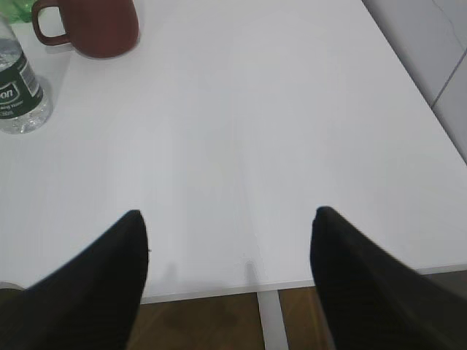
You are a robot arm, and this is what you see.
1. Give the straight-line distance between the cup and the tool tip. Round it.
0.35 m
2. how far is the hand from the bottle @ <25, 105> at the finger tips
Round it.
0.31 m
